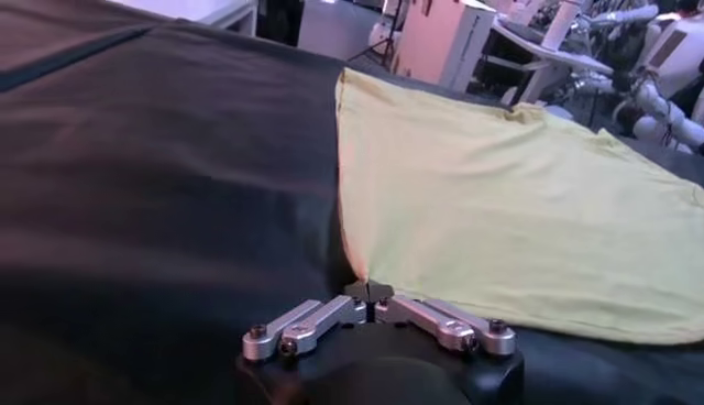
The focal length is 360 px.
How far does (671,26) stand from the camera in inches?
70.32

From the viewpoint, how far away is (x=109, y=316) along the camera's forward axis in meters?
0.203

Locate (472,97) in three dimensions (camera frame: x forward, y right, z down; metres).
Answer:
(0.687, 0.228, -0.202)

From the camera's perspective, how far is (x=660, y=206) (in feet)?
1.622

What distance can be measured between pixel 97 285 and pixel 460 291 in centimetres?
24.9

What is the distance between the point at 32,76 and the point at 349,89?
0.381m

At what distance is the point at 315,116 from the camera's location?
18.32 inches

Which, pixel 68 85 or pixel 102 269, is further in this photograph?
pixel 68 85

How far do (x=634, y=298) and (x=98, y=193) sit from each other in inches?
18.30

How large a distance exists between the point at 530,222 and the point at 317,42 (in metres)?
3.674

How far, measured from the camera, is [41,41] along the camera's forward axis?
1.463ft

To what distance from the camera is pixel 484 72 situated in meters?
3.765

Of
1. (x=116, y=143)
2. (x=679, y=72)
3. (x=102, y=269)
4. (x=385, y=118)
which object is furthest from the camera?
(x=679, y=72)

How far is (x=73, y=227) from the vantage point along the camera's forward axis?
0.244m

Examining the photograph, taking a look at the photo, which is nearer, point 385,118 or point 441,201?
point 441,201

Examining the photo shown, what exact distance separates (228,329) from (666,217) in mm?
558

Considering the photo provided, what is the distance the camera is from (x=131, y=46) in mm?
498

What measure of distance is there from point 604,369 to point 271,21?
6.272 feet

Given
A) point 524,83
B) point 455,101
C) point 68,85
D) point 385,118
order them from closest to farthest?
point 68,85 < point 385,118 < point 455,101 < point 524,83

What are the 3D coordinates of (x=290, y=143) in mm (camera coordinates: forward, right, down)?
(401, -69, -66)

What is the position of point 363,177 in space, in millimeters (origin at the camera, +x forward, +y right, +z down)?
(377, 11, -27)

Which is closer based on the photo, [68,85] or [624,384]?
[624,384]

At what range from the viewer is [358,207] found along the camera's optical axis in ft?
1.105
